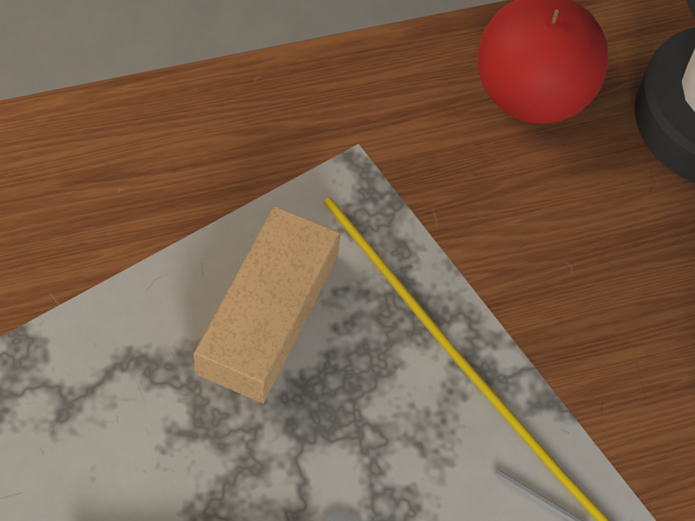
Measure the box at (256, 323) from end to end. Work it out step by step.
True size: about 10.9 cm
Opposite edges: (224, 386), (309, 220)
Size in the image = sqrt((309 - 224)^2 + (386 - 220)^2) = 186 px
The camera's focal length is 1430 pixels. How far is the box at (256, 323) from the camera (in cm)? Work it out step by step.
Distance from the camera = focal length * true size / size in the image = 1430 * 10.9 / 186 = 83.8 cm
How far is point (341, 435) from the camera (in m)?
0.807
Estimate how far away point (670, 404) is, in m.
0.829
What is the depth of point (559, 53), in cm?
85.7
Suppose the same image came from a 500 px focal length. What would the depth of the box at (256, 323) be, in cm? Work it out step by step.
Distance from the camera = focal length * true size / size in the image = 500 * 10.9 / 186 = 29.3 cm
